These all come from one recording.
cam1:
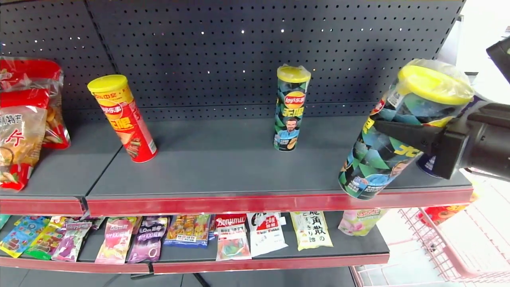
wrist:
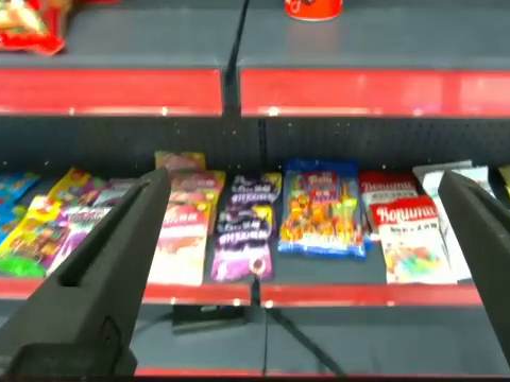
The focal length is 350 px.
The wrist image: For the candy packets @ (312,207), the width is 15.7 cm.
